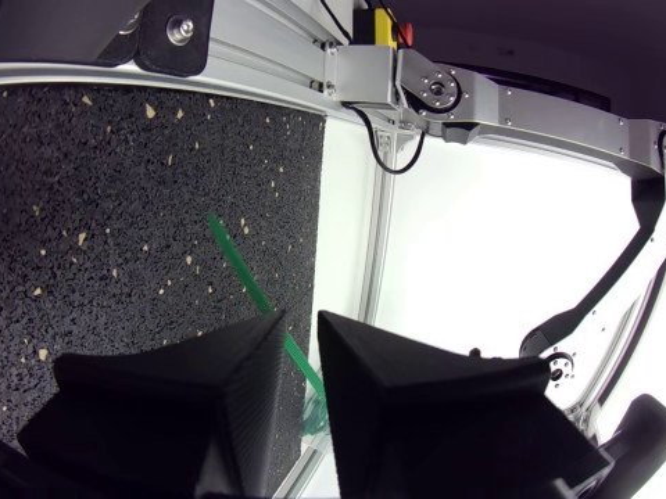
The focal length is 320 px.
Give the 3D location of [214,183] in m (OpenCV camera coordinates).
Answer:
(-0.075, -0.042, 0.187)

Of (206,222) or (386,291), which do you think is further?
(386,291)

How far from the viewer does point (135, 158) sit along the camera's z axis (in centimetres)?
12.6

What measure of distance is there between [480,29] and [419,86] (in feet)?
8.639

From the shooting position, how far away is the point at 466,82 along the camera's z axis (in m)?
0.228

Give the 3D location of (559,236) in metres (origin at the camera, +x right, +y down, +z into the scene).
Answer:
(0.530, -0.023, 0.596)

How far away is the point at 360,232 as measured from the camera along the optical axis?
0.634 m

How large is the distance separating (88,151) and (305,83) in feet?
0.600

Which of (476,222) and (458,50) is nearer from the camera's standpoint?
(476,222)

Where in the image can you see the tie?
(243, 270)

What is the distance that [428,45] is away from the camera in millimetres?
2166

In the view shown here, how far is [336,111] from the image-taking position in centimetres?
29.2

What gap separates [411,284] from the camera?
0.762 meters

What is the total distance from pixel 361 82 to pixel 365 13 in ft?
0.799

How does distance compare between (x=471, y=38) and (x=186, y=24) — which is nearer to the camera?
(x=186, y=24)

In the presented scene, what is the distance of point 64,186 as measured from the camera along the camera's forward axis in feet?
0.305

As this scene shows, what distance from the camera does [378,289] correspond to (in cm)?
75.8
